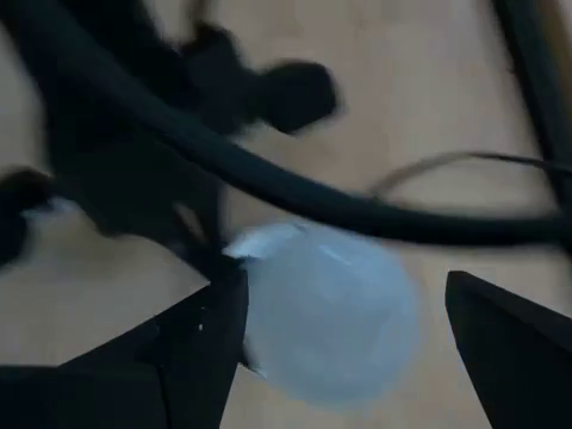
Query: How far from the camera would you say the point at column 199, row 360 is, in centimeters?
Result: 7.4
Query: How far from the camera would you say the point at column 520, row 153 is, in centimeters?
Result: 29.3
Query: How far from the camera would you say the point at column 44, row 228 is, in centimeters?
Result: 24.7
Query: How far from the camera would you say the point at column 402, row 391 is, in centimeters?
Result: 25.6
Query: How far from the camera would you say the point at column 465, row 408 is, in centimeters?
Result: 25.9
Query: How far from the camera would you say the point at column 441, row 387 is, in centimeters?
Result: 25.9
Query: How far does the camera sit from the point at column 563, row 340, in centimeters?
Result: 6.3
